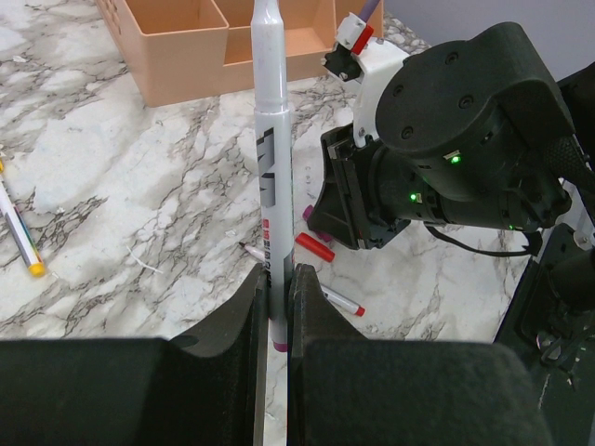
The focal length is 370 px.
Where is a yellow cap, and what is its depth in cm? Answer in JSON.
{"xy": [38, 269], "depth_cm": 28.1}
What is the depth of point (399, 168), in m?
0.256
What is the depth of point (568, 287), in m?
0.410
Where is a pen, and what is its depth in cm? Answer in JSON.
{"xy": [354, 306], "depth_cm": 34.0}
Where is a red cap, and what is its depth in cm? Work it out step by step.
Position in the image: (310, 243)
Opposite edges: (298, 236), (333, 258)
Apparent size = sqrt((333 - 298)^2 + (258 - 236)^2) = 41 px
True size: about 4.0 cm
Distance from the camera = focal length * true size / apparent size = 370 * 4.0 / 41 = 36.1 cm
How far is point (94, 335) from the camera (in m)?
0.279
